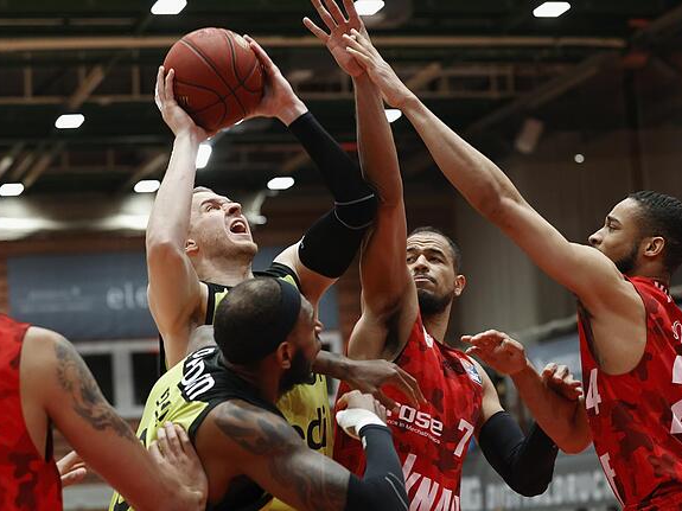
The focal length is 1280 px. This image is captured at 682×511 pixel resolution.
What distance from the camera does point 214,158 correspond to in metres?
17.4

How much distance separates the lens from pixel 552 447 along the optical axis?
4.66m

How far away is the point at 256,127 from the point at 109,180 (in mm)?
2832

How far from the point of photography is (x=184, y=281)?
392cm

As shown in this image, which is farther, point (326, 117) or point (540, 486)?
point (326, 117)

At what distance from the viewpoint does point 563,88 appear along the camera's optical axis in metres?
15.8

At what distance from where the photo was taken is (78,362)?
283cm

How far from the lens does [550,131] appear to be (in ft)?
53.8

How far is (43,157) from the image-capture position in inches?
659

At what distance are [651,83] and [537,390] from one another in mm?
10624

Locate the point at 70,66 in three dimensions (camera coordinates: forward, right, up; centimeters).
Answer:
(1408, -299, 208)

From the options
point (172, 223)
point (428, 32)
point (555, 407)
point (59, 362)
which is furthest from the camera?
point (428, 32)

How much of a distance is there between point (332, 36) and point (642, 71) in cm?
1098

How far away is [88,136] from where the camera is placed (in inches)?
627

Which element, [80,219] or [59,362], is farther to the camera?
[80,219]

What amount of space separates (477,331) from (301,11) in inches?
267

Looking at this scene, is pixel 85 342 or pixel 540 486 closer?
pixel 540 486

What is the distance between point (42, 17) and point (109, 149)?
14.7ft

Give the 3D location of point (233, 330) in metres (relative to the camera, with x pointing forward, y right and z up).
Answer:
(3.34, -0.28, -0.20)

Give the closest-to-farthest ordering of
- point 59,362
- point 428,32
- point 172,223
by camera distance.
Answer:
point 59,362, point 172,223, point 428,32

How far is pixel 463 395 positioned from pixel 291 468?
4.55ft

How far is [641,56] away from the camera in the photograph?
1455 centimetres

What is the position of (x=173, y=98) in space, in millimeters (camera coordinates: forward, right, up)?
(4246, -556, 521)
